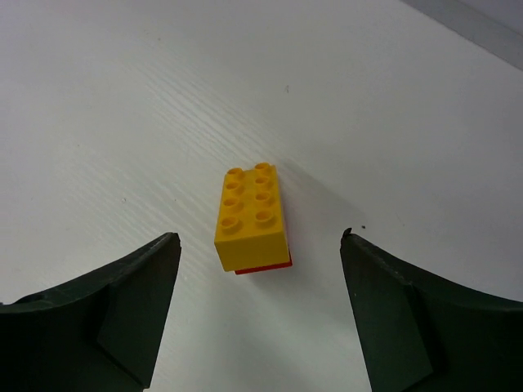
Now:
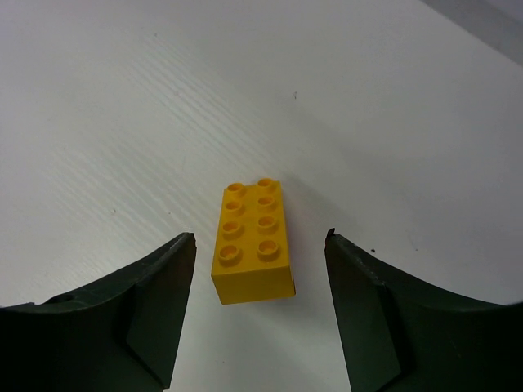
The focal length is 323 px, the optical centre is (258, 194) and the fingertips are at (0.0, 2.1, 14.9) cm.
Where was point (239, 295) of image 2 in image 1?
[239, 260]
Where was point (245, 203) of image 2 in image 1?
[244, 184]
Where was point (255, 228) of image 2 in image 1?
[253, 202]
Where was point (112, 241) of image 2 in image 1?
[123, 227]
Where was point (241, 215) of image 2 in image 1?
[240, 194]
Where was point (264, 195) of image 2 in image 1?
[260, 176]
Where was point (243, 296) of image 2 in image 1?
[243, 261]
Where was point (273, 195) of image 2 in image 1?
[269, 176]
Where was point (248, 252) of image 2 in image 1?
[246, 222]
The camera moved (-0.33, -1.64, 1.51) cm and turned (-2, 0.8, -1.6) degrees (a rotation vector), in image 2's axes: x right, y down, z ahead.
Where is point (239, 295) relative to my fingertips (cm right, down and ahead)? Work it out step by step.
In image 1: (239, 260)
Lens distortion: small
Without the rotation = (239, 260) rotated by (2, -0.8, 1.6) degrees = (233, 248)
Parallax in y = 248 − 295 = -47 px
Pixels from centre = 248 − 194 = 54 px
Depth = (focal length × move down − pixels from centre × move ahead) ÷ parallax = (323 × (-1.64) − 54 × 1.51) ÷ (-47) = (-529.72 − 81.54) ÷ (-47) = -611.26 ÷ (-47) = 13.0 cm
Right of the camera = (x − centre x) × depth ÷ focal length = (239 − 258) × 13.0 ÷ 323 = -0.8 cm
Down from the camera = (y − centre y) × depth ÷ focal length = (295 − 194) × 13.0 ÷ 323 = 4.1 cm
Offset = (right, down, depth) − fingertips = (-0.8, 4.1, 13.0) − (0.0, 2.1, 14.9) = (-0.8, 2.0, -1.9) cm
Between the fingers? maybe
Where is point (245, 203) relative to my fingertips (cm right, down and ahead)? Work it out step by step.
In image 1: (244, 184)
Lens distortion: small
Without the rotation = (244, 184) rotated by (2, -0.8, 1.6) degrees = (240, 172)
Parallax in y = 172 − 203 = -31 px
Pixels from centre = 172 − 194 = -22 px
Depth = (focal length × move down − pixels from centre × move ahead) ÷ parallax = (323 × (-1.64) − (-22) × 1.51) ÷ (-31) = (-529.72 − (-33.22)) ÷ (-31) = -496.5 ÷ (-31) = 16.0 cm
Right of the camera = (x − centre x) × depth ÷ focal length = (245 − 258) × 16.0 ÷ 323 = -0.6 cm
Down from the camera = (y − centre y) × depth ÷ focal length = (203 − 194) × 16.0 ÷ 323 = 0.4 cm
Offset = (right, down, depth) − fingertips = (-0.6, 0.4, 16.0) − (0.0, 2.1, 14.9) = (-0.6, -1.7, 1.1) cm
Between the fingers? no
